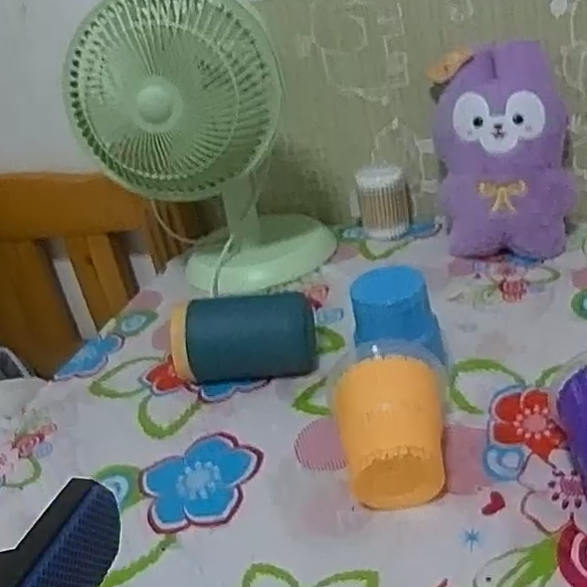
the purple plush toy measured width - 125 millimetres
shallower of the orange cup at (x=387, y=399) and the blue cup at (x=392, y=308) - the orange cup
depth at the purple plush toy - 573 millimetres
